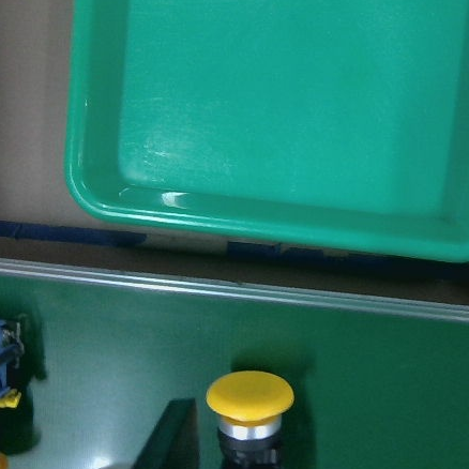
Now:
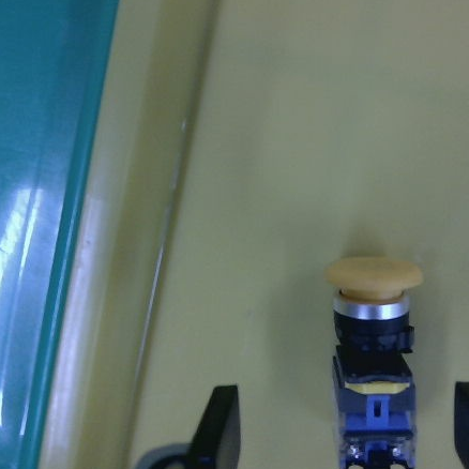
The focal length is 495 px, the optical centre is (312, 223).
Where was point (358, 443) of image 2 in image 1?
out of view
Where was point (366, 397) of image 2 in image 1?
out of view
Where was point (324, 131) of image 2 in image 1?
out of view
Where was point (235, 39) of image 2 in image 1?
out of view
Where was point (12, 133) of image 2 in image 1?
out of view
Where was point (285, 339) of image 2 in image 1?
out of view
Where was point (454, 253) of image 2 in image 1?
out of view
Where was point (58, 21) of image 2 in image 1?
out of view
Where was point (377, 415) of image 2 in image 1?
out of view
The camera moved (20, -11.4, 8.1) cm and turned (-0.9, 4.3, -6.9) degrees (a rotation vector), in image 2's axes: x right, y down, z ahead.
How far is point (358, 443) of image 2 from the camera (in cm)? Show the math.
Match in image 1: out of view, so can't triangulate
Depth by eye ≈ 18.2 cm
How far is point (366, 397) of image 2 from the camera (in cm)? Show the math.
Match in image 1: out of view, so can't triangulate
Depth by eye ≈ 17.9 cm
